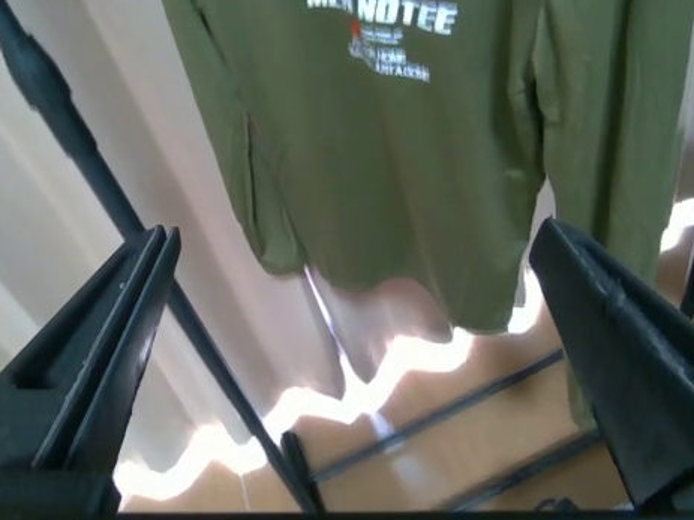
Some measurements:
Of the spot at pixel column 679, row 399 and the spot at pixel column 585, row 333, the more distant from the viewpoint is the spot at pixel column 585, row 333.
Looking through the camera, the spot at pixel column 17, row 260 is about 25.5 inches away.
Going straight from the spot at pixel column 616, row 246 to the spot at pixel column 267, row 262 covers 17.7 inches.
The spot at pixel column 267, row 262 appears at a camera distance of 28.1 inches.
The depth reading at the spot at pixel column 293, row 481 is 29.3 inches.
